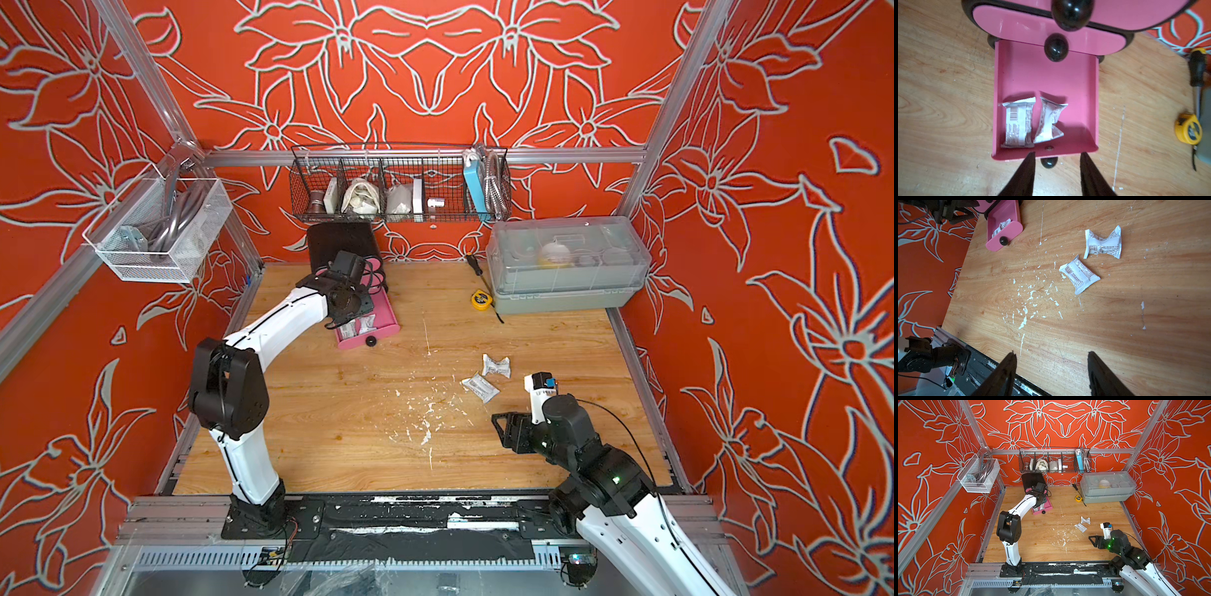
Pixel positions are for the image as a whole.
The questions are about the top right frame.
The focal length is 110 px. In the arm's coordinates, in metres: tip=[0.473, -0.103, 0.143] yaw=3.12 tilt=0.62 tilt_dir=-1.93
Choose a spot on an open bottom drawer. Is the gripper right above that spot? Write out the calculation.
Open bottom drawer: at (1096, 101)
Going straight down, the gripper lands at: (1043, 134)
Gap right in the image ≈ 0.097 m
Gap up in the image ≈ 0.050 m
Image right, in the arm's axes = (cos(yaw), sin(yaw)) = (cos(3.12), sin(3.12)) = (-1.000, 0.022)
Image up, in the arm's axes = (-sin(yaw), cos(yaw)) = (-0.022, -1.000)
Move = gap right · image right + gap up · image up = 0.097 · (-1.000, 0.022) + 0.050 · (-0.022, -1.000) = (-0.098, -0.048) m
New position = tip + move = (0.473, -0.103) + (-0.098, -0.048) = (0.375, -0.151) m
Distance to move = √((-0.098)² + (-0.048)²) = 0.109 m
Lined up (within 0.02 m)? 0.109 ≥ 0.02, so no
